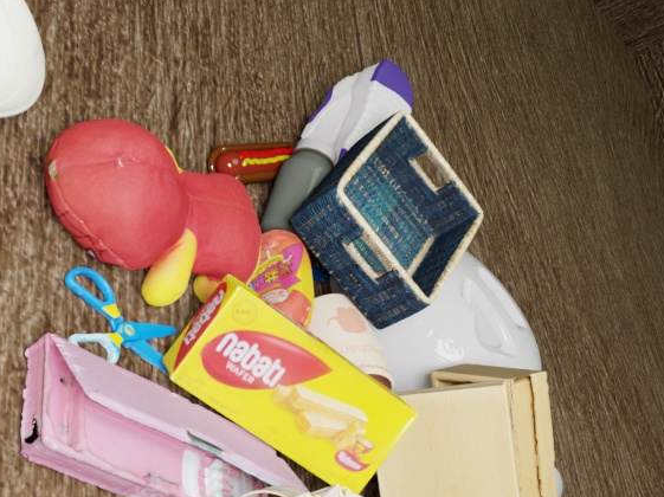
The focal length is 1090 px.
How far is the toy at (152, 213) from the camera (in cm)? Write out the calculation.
Edges: (44, 160), (251, 274)
Physical span ~ 19.2 cm
Apparent span = sqrt((251 - 44)**2 + (274 - 160)**2) = 236 px
Depth = focal length * physical span / apparent span = 1090 * 19.2 / 236 = 88.7 cm
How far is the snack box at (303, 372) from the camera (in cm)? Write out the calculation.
Edges: (189, 321), (383, 462)
Physical span ~ 19.6 cm
Apparent span = sqrt((383 - 189)**2 + (462 - 321)**2) = 240 px
Depth = focal length * physical span / apparent span = 1090 * 19.6 / 240 = 89.0 cm
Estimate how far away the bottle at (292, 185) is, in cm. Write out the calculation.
Edges: (316, 150), (264, 231)
Physical span ~ 9.7 cm
Apparent span = sqrt((316 - 264)**2 + (231 - 150)**2) = 96 px
Depth = focal length * physical span / apparent span = 1090 * 9.7 / 96 = 110.1 cm
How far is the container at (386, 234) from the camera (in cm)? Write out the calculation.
Edges: (336, 162), (438, 292)
Physical span ~ 16.2 cm
Apparent span = sqrt((438 - 336)**2 + (292 - 162)**2) = 165 px
Depth = focal length * physical span / apparent span = 1090 * 16.2 / 165 = 107.0 cm
